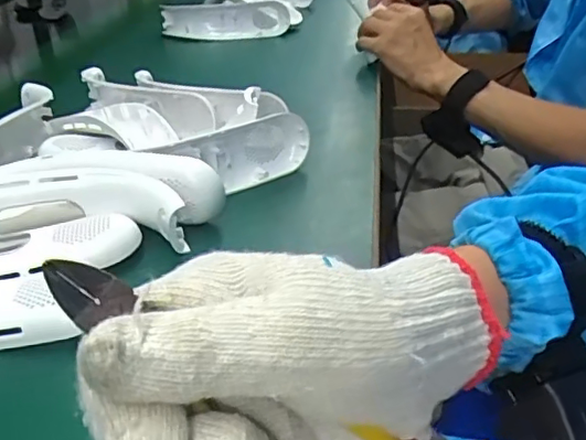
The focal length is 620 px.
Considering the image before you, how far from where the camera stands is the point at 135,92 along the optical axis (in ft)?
1.943

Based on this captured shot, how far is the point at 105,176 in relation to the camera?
16.76 inches

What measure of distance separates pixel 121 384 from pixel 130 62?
2.878ft

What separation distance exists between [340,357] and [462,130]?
0.592 metres

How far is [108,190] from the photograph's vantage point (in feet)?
1.391

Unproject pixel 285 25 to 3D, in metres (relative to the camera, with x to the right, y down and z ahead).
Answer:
(-0.012, -0.297, 0.944)

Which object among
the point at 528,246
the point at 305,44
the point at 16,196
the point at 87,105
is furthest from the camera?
the point at 305,44

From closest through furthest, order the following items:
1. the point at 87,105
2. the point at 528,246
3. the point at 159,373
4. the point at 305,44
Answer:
the point at 159,373
the point at 528,246
the point at 87,105
the point at 305,44

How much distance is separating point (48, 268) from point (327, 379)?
92mm

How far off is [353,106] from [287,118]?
205 mm

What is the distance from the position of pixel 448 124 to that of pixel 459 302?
0.539 metres

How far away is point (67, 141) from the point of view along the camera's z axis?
1.794ft

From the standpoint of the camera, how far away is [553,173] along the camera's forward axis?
318 millimetres

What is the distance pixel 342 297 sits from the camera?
0.659ft

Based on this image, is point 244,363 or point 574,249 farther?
point 574,249

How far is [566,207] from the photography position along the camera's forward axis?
287mm

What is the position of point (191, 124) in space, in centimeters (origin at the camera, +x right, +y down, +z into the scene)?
(-9.8, -9.3, 59.7)

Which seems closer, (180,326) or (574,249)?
(180,326)

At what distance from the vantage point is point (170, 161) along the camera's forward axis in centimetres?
43.6

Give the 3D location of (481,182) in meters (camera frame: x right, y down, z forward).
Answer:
(0.258, -0.052, 0.855)

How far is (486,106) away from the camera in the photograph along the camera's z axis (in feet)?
2.292

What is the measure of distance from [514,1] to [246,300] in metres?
0.991

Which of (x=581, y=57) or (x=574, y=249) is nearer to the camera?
(x=574, y=249)
